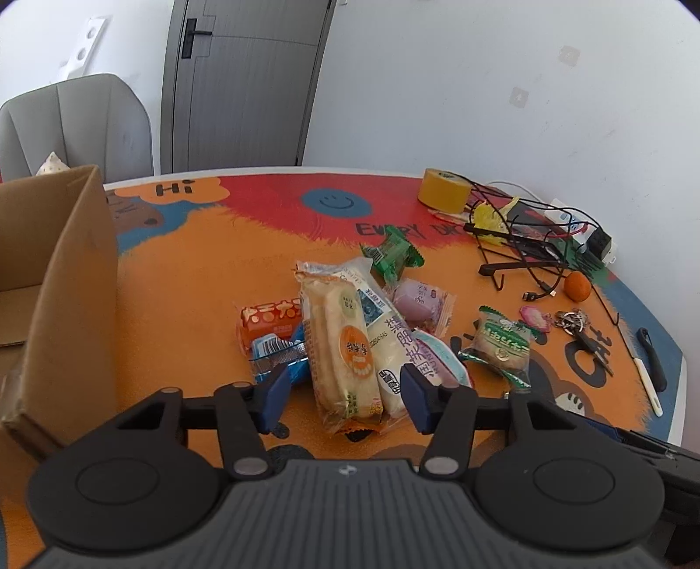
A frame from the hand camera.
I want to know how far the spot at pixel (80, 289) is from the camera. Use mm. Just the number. 124
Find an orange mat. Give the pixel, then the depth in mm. (188, 306), 228 millimeters
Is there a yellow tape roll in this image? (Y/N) Y
